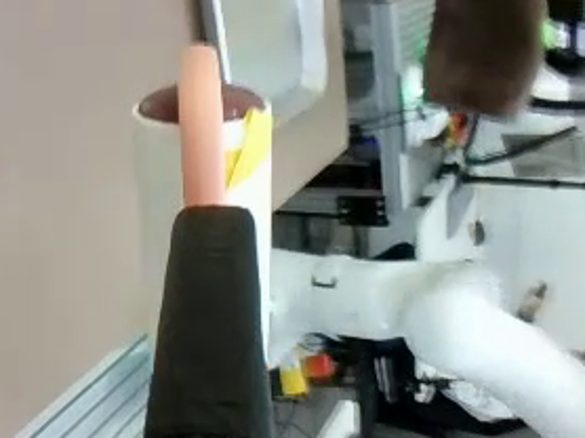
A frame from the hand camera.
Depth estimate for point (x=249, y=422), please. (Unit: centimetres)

Depth: 11.0 centimetres.

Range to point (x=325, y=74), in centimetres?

About 101.7 centimetres from the camera.

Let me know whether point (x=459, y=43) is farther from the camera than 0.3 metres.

yep

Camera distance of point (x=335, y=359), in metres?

Estimated at 1.320 metres.

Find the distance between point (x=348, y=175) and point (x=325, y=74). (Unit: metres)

About 1.286 metres apart.

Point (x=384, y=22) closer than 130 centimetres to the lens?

nope

